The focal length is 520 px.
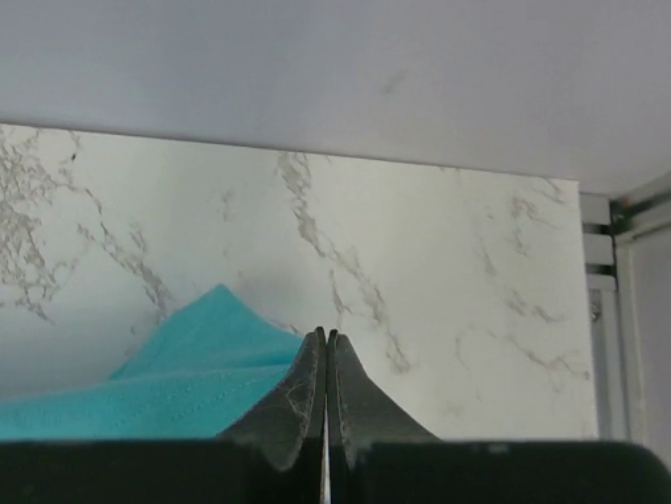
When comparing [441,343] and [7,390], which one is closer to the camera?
[7,390]

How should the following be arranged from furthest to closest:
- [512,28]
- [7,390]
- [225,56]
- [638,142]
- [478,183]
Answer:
[478,183], [638,142], [7,390], [225,56], [512,28]

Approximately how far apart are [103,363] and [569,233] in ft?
0.98

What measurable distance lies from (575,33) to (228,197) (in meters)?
0.19

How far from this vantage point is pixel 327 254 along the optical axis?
309mm

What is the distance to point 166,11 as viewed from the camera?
0.21 metres

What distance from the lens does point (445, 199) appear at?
1.093 feet

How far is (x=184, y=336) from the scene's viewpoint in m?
0.28

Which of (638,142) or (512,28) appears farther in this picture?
(638,142)

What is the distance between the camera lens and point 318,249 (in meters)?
0.31

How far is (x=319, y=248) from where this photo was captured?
0.31 meters

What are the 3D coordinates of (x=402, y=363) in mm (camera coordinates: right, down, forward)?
(40, 65, 302)

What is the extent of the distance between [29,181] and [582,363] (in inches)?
13.66

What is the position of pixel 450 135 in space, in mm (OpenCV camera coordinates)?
(66, -66, 299)

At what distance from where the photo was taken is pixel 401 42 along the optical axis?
0.22 meters

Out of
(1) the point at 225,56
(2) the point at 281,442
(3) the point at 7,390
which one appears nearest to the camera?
(2) the point at 281,442

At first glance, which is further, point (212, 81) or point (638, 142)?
point (638, 142)

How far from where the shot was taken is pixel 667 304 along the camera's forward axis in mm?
356

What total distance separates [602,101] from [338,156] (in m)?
0.15

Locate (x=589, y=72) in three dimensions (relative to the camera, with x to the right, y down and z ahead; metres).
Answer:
(0.116, -0.082, 0.237)

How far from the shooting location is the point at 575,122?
280mm

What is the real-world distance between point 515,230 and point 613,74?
0.12 meters

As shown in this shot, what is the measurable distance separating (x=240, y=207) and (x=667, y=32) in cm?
22.1
